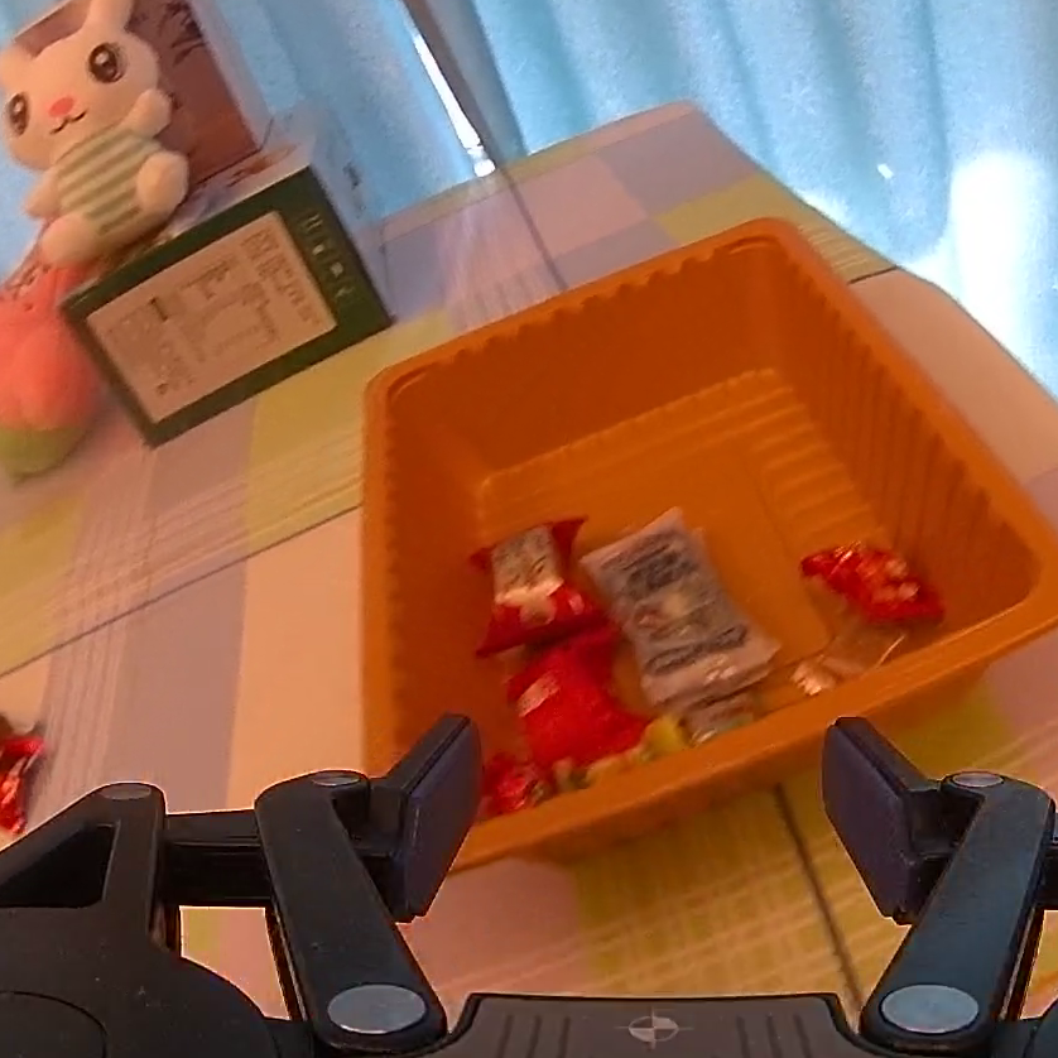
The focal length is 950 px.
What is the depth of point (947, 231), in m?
0.923
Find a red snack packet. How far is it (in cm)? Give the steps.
Location: (538, 604)
Edges: (518, 532), (542, 642)
Span in pixels = sqrt((542 - 518)^2 + (642 - 532)^2) = 113 px
Real span: about 4.6 cm
Distance from the camera = focal length * real span / span in pixels = 950 * 4.6 / 113 = 38.7 cm
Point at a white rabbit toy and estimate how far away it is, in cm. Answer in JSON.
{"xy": [82, 107], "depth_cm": 50.3}
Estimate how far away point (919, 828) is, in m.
0.093
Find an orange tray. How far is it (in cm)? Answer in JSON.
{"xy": [720, 381], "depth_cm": 46.2}
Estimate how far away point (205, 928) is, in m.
0.315
